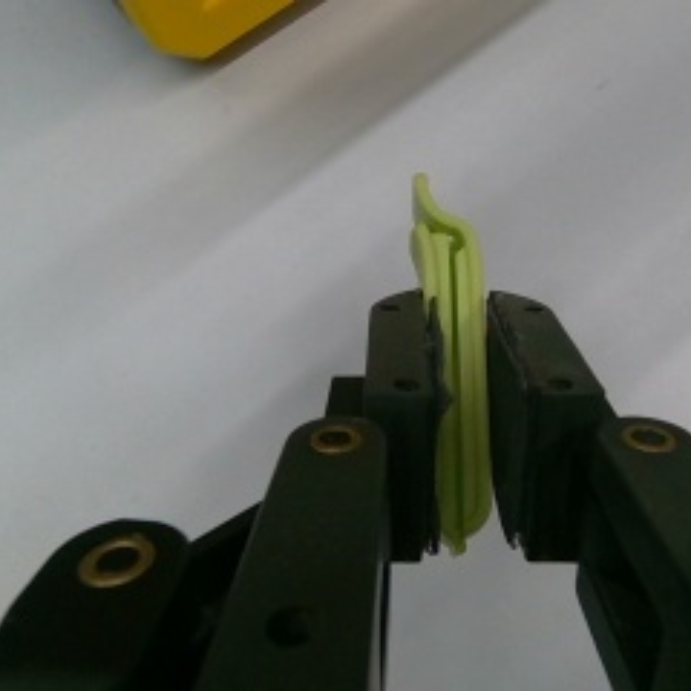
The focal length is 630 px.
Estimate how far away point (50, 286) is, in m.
0.171
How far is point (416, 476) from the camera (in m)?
0.080
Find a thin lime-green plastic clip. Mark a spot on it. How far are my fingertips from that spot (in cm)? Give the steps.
Where the fingertips would meet: pixel (470, 356), depth: about 11.2 cm
Thin lime-green plastic clip: pixel (447, 251), depth: about 9.4 cm
Ahead = object depth - fingertip depth = 9.4 - 11.2 = -1.8 cm
Right of the fingertips: about -0.5 cm
Down from the fingertips: about -1.6 cm
Distance = sqrt(ahead^2 + right^2 + down^2) = sqrt((-1.8)^2 + (-0.5)^2 + (-1.6)^2) = 2.5 cm
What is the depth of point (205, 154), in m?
0.182
